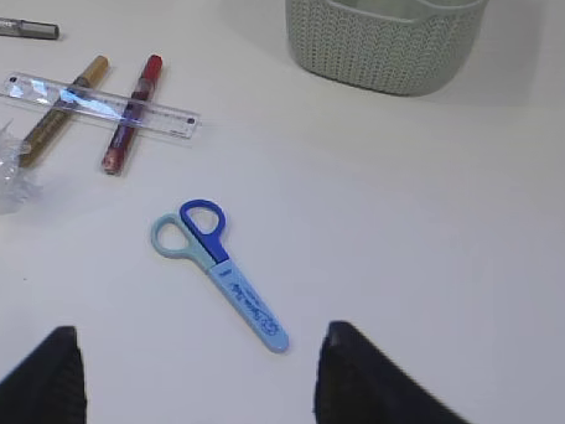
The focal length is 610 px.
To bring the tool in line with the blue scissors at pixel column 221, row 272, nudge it right.
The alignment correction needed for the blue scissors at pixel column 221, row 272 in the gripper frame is 0.018 m right and 0.120 m down.
